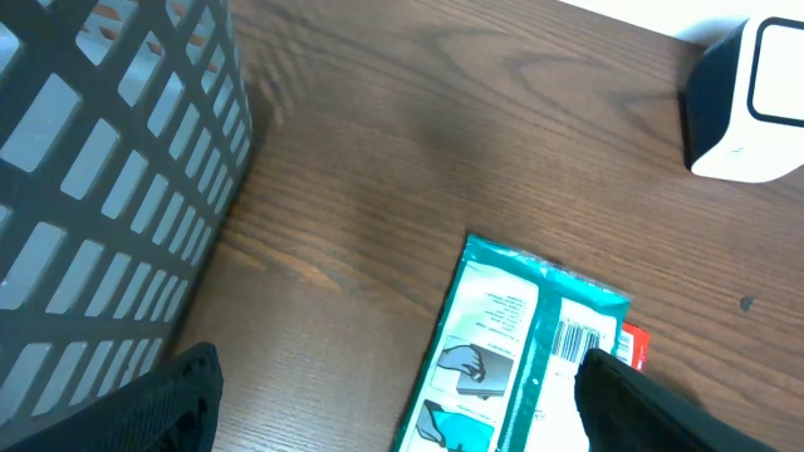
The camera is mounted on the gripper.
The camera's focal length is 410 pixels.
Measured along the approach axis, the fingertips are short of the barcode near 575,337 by 16.8cm.
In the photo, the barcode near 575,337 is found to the right of the gripper.
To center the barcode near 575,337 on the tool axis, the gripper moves 12.9cm right and 13.7cm down.
